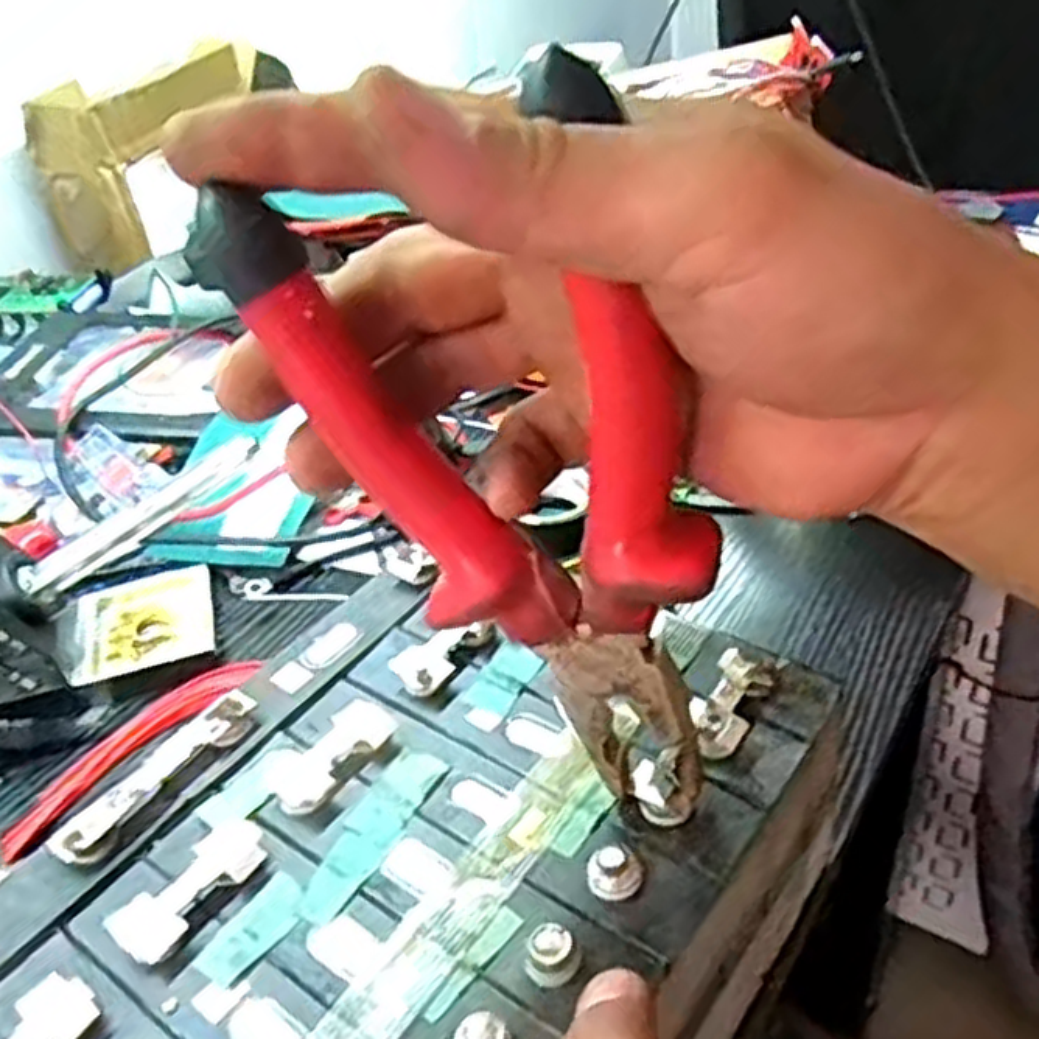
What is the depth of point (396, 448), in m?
0.239
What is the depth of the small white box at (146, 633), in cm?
52.3
